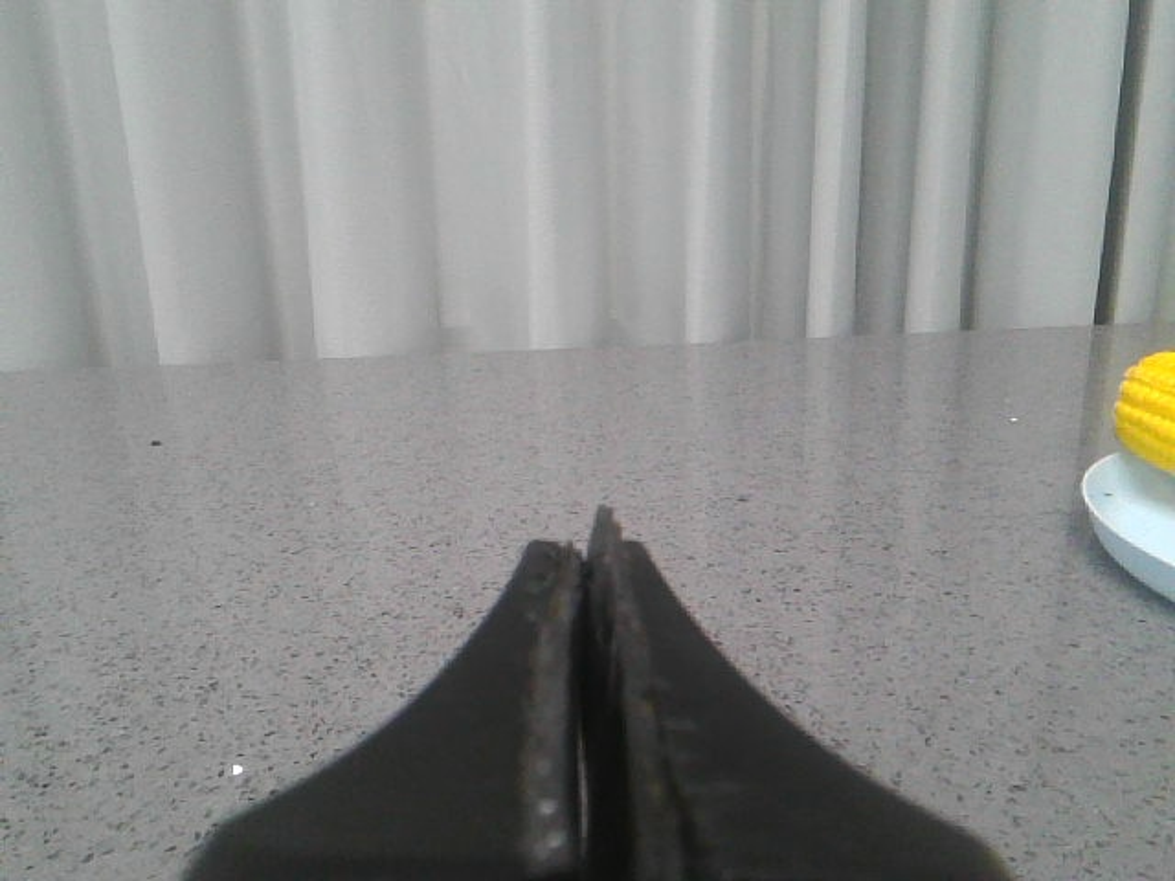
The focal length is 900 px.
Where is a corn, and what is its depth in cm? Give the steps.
Location: (1144, 412)
Opposite edges: (1144, 358), (1144, 459)
Size in pixels = 459 − 358 = 101 px
Actual size ≈ 4.6 cm
Depth = focal length × actual size ÷ size in pixels = 900 × 4.6 ÷ 101 = 41.0 cm
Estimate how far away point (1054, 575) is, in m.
0.35
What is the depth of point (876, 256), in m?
0.77
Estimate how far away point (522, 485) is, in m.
0.46
